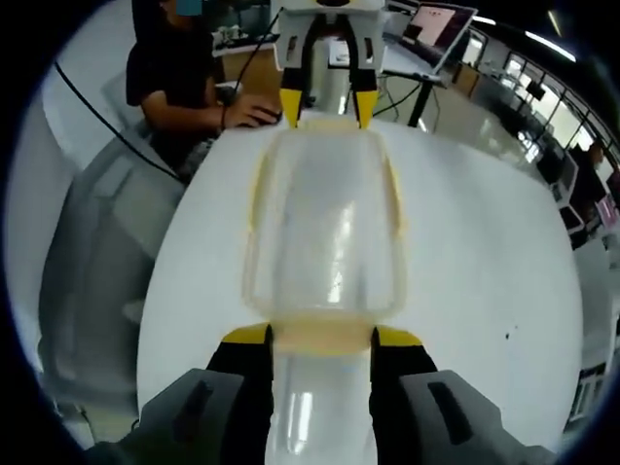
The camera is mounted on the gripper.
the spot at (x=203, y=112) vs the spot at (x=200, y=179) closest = spot at (x=200, y=179)
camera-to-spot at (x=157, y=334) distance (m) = 0.206
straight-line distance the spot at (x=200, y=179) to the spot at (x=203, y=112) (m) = 0.230
